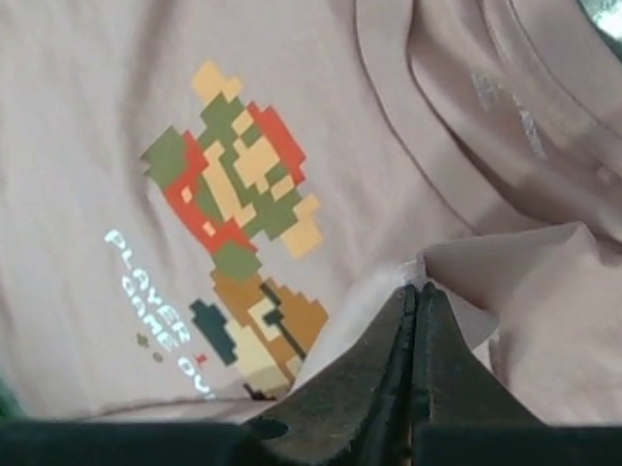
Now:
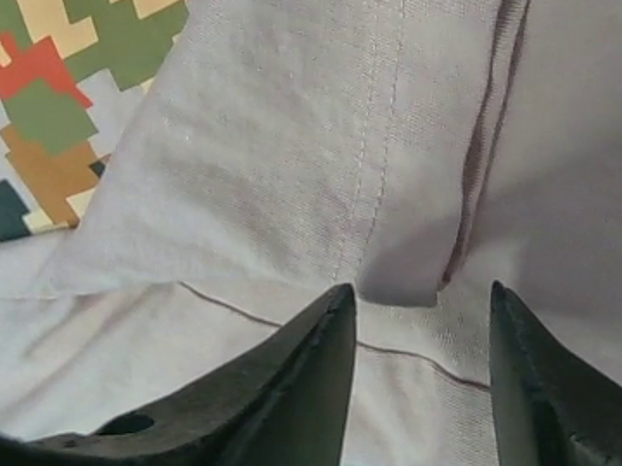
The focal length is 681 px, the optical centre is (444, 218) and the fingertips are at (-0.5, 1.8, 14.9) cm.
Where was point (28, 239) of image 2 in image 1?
[236, 351]
